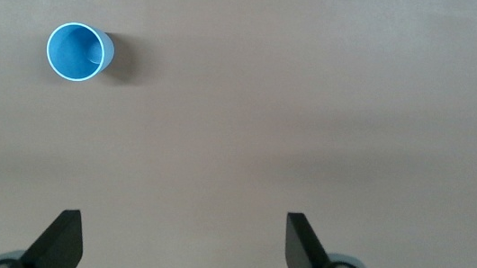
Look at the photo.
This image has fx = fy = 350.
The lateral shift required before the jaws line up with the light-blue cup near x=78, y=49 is 19.2 cm left.
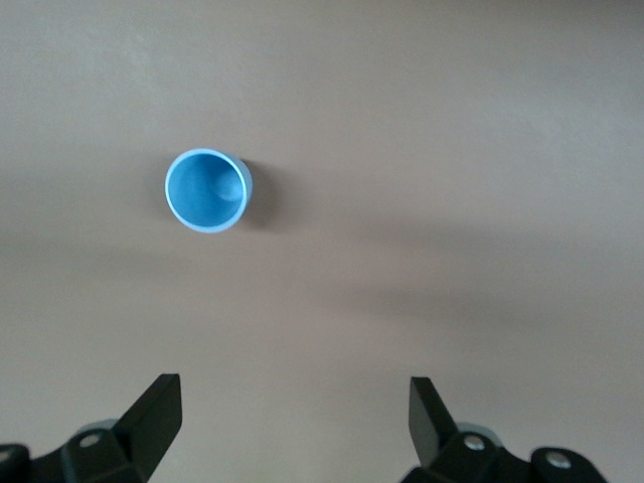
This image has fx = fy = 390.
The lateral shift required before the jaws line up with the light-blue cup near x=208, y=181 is 12.3 cm left.
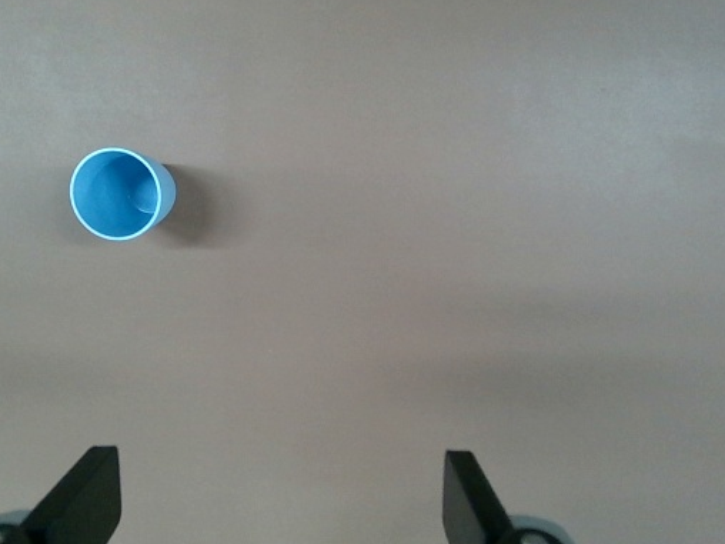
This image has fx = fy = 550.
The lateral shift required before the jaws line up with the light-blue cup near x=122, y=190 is 18.6 cm left.
